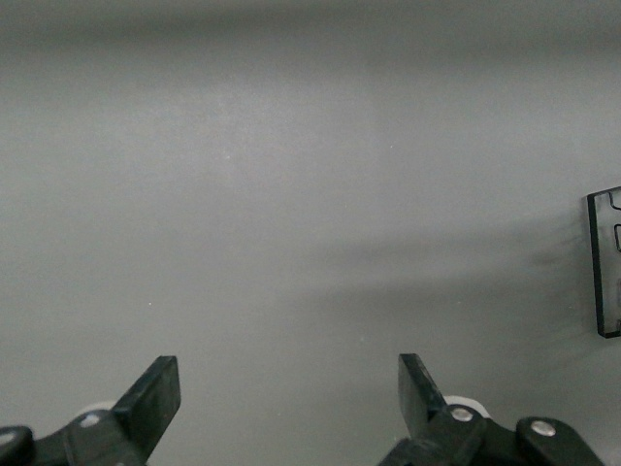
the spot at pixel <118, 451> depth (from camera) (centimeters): 8.5
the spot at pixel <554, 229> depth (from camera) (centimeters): 55.2
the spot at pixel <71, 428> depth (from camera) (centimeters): 10.3
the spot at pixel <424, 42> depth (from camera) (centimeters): 50.7
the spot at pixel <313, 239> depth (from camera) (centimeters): 55.3
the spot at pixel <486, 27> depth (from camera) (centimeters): 50.4
